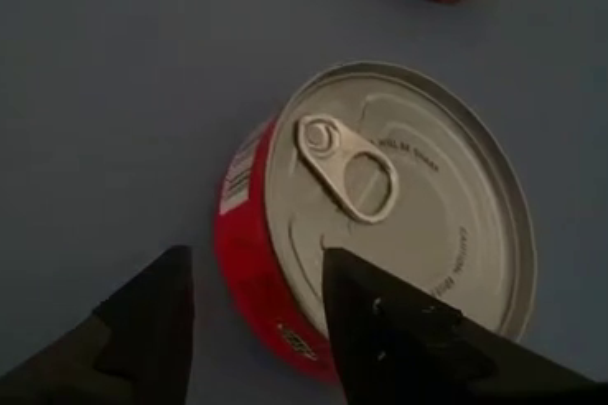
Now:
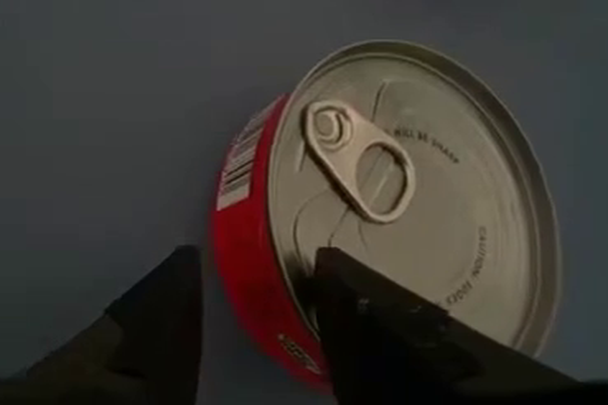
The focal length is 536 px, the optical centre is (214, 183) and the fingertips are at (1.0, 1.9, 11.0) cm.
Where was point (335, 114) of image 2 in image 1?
[324, 126]
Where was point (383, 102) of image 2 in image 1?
[368, 116]
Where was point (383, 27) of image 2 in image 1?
[366, 46]
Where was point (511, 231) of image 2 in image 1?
[490, 232]
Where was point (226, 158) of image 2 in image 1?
[228, 168]
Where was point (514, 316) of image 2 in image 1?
[497, 310]
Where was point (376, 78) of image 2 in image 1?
[361, 95]
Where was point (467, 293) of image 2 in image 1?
[449, 288]
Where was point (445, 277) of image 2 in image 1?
[429, 273]
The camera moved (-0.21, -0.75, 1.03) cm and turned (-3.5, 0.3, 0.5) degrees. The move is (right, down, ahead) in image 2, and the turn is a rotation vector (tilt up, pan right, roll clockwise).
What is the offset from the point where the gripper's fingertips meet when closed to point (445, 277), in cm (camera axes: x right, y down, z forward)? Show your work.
In image 1: (429, 273)
Lens distortion: small
With the camera's turn undone = (429, 273) rotated by (3.5, -0.3, -0.5) degrees = (425, 238)
Disparity in y = 238 − 277 = -39 px
Pixels from centre = 238 − 183 = 55 px
Depth = (focal length × move down − pixels from centre × move ahead) ÷ disparity = (536 × (-0.75) − 55 × 1.03) ÷ (-39) = (-402 − 56.65) ÷ (-39) = -458.65 ÷ (-39) = 11.8 cm
Right of the camera = (x − centre x) × depth ÷ focal length = (445 − 214) × 11.8 ÷ 536 = 5.1 cm
Down from the camera = (y − centre y) × depth ÷ focal length = (277 − 183) × 11.8 ÷ 536 = 2.1 cm
From the fingertips = (right, down, depth) − fingertips = (5.1, 2.1, 11.8) − (1.0, 1.9, 11.0) = (4.1, 0.2, 0.8) cm
Between the fingers? maybe
